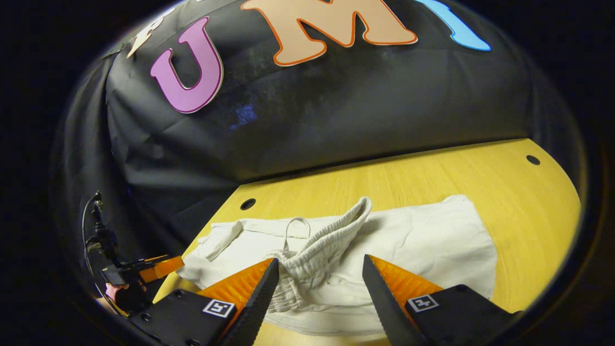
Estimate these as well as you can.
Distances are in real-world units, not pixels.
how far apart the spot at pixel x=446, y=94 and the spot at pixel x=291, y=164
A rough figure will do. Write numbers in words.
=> Four hundred twenty-eight millimetres.
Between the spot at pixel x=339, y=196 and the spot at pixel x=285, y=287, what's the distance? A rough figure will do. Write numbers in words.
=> Two hundred fifty-seven millimetres.
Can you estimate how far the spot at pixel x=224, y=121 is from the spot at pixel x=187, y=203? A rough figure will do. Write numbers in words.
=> Four hundred forty-five millimetres.
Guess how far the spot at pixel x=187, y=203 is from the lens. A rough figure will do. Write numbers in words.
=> Five hundred ninety-five millimetres.
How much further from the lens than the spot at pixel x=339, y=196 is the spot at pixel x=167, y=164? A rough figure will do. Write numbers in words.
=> One hundred sixteen millimetres.
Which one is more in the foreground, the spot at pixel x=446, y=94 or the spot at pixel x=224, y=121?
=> The spot at pixel x=446, y=94.
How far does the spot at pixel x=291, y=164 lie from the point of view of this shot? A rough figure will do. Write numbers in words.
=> Four hundred sixty-one millimetres.
